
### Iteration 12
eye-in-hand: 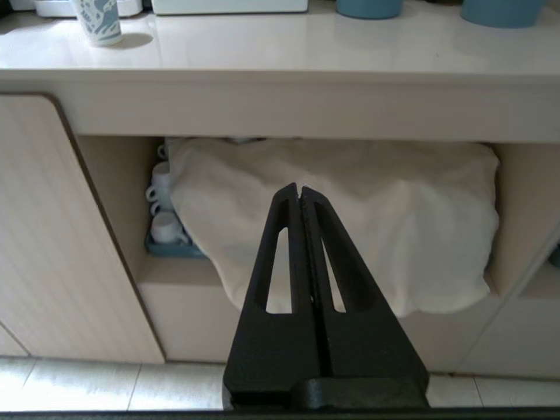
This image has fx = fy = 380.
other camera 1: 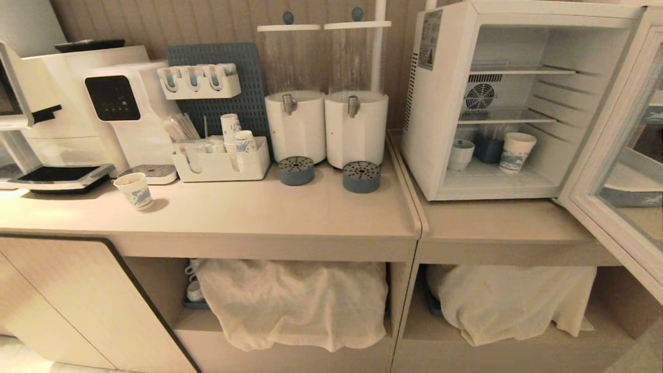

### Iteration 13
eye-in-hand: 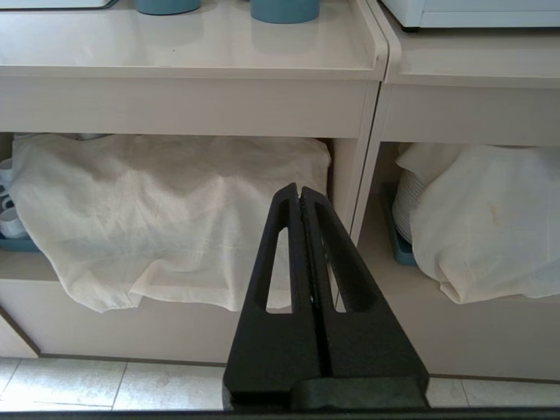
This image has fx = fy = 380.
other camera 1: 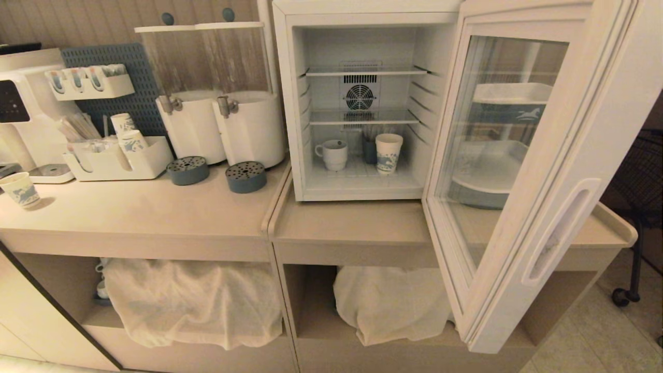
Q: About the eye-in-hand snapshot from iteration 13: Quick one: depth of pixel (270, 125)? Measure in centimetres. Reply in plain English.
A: Somewhere near 54.5 centimeters.
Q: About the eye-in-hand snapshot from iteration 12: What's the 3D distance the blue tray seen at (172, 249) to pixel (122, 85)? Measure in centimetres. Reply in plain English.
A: roughly 45.3 centimeters
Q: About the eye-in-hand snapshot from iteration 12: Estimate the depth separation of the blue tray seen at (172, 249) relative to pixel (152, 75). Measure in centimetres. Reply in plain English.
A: by 37.7 centimeters
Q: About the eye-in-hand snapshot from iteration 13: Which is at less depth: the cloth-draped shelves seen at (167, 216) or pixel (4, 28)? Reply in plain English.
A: Pixel (4, 28) is the nearer one.
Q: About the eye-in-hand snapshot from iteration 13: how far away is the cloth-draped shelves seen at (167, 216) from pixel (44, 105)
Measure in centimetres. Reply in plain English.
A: Roughly 32.8 centimeters.
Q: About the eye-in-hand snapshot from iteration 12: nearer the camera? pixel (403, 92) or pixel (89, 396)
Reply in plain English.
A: Closer: pixel (403, 92)
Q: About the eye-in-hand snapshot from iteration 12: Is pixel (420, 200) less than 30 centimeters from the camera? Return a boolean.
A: false
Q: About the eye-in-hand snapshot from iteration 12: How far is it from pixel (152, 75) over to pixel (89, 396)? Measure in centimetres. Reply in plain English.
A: I'd say 96.1 centimeters.
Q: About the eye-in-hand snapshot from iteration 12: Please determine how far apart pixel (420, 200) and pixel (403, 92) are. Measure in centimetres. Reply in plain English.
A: That's roughly 32.2 centimeters.
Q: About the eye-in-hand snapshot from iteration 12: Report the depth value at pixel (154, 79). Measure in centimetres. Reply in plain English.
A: Estimated at 51.4 centimeters.
